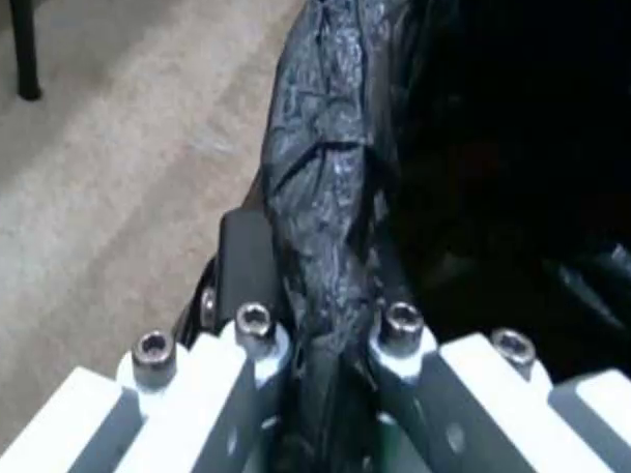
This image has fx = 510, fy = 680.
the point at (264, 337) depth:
9.8 centimetres
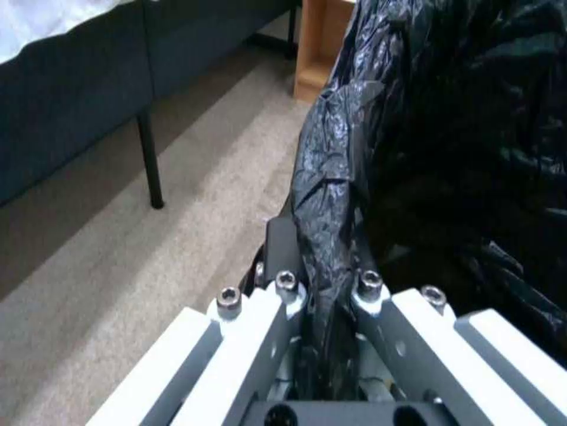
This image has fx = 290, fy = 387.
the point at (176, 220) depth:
63.7 centimetres
